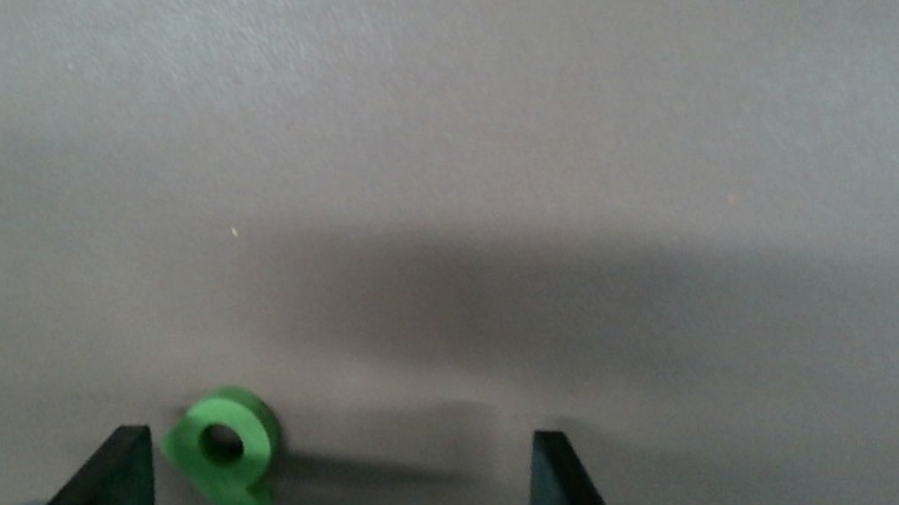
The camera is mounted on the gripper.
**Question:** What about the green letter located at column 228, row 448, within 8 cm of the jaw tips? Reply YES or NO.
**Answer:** YES.

